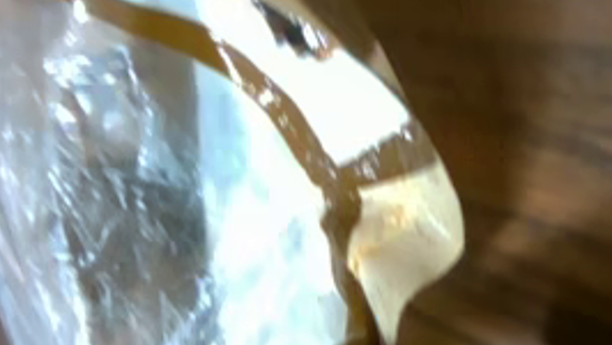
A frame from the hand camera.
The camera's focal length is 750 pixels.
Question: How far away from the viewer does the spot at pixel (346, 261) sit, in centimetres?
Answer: Depth: 8.6 cm.

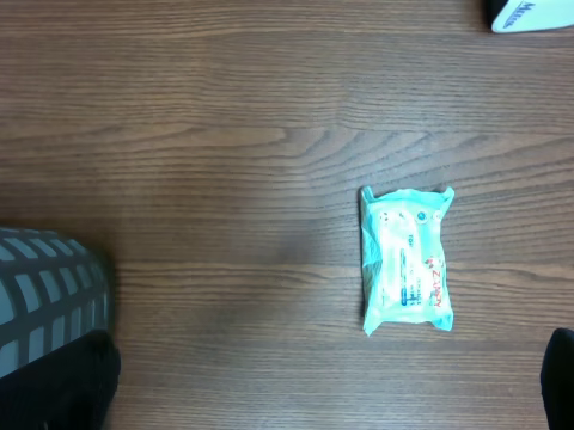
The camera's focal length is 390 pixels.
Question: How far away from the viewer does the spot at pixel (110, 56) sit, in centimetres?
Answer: Depth: 35.6 cm.

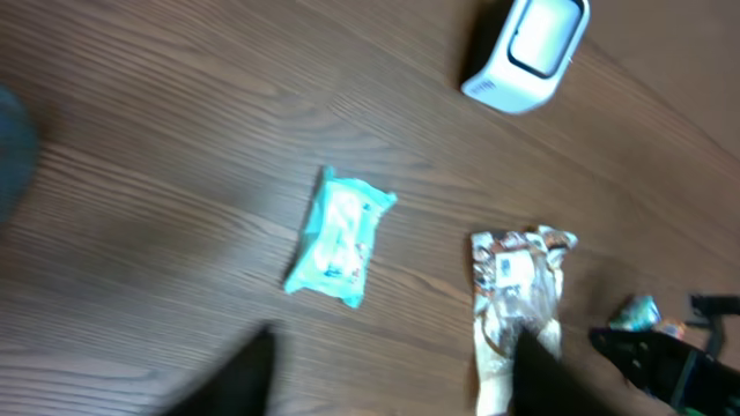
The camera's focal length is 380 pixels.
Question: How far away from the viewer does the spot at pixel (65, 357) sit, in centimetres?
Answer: Depth: 31.2 cm.

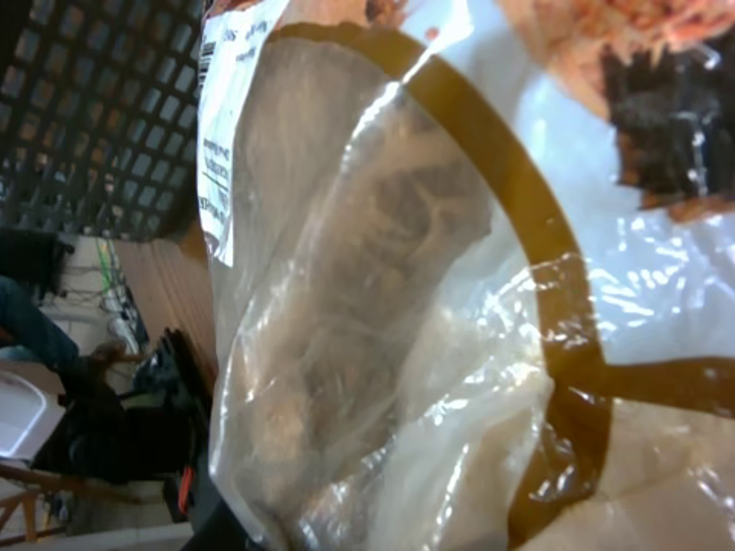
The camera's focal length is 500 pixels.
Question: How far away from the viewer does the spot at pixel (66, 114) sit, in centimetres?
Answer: Depth: 47.6 cm.

